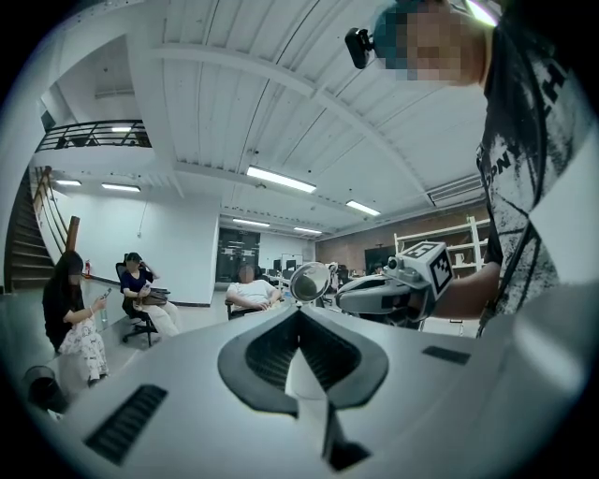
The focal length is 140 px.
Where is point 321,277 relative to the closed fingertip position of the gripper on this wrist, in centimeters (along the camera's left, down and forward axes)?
(-6.2, 6.9, 30.4)

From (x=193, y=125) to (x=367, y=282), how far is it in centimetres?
257.4

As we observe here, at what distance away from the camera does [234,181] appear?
254.1cm

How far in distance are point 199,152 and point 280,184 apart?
170.1 cm

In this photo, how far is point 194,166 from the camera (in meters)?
2.141

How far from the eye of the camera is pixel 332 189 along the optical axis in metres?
3.183

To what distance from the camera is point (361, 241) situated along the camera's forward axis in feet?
15.467

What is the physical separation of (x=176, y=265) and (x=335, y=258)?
5015 millimetres

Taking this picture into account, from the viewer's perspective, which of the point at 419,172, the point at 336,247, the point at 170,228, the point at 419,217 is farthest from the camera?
the point at 336,247

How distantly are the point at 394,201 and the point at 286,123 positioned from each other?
11.448 ft

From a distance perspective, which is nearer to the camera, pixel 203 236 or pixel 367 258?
pixel 203 236

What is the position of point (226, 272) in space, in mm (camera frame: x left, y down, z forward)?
(2345, 1177, 4280)

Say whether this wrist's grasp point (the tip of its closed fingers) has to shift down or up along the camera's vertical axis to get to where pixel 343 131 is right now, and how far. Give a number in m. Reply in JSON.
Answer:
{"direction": "up", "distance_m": 1.542}

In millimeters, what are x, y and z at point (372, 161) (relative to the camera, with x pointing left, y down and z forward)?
(-1335, -1356, 2169)

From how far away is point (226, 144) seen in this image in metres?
1.839

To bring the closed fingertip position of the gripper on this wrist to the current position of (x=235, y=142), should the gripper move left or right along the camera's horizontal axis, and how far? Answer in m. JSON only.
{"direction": "left", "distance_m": 0.975}

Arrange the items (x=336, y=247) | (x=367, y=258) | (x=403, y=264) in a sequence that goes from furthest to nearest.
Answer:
(x=336, y=247)
(x=367, y=258)
(x=403, y=264)

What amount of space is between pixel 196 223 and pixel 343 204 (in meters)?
4.053

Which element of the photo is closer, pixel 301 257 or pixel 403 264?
pixel 403 264

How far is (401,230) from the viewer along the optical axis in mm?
3775

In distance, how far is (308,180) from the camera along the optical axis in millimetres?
2865

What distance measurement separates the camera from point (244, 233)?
4558 mm

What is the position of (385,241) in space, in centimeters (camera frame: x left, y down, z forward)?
(-279.2, 15.4, 410.9)

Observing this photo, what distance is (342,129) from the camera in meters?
1.628

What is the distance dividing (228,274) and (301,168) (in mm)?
3890

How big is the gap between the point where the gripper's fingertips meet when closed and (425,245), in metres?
0.235

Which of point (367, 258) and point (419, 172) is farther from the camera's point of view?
point (367, 258)
